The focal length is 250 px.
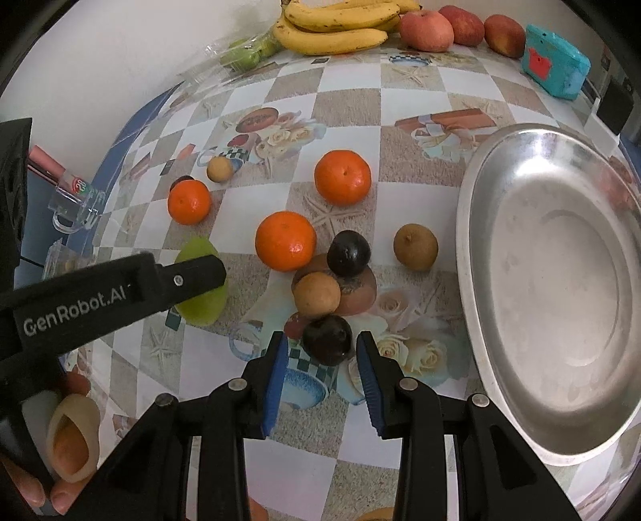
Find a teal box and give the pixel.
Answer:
(554,60)

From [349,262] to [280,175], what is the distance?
10.4cm

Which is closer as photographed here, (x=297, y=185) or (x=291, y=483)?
(x=291, y=483)

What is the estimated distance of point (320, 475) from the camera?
117 millimetres

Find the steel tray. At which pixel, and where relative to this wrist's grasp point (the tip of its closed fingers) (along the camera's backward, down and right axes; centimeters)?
(473, 280), offset (3.1, -3.4, 7.1)

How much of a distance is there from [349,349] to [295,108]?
22.9 cm

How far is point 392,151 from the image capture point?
6.45 inches

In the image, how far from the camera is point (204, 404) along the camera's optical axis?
0.229ft

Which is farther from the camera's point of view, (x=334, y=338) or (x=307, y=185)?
(x=307, y=185)

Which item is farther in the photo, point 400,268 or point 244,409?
point 400,268

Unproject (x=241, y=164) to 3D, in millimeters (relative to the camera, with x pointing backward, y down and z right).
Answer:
(-206, -104, -73)

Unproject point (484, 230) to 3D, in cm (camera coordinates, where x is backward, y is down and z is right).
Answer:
(-12.2, -2.7, 9.9)

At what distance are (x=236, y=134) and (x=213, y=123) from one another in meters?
0.07

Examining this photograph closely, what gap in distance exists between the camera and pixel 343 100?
7.62 inches

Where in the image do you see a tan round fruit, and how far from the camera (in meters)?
[316, 293], 0.130 meters

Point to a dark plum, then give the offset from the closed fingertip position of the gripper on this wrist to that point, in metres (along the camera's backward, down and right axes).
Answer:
(327, 340), offset (0.006, -0.003, 0.003)

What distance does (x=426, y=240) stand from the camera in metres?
0.12

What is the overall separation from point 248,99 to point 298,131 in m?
0.12

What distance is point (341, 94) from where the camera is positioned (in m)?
0.20

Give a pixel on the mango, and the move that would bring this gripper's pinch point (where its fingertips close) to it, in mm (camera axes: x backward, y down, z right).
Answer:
(200, 309), offset (-2, -17, -71)

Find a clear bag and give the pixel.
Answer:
[244, 54]

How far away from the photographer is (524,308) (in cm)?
11.0

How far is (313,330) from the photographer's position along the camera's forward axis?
0.13 meters
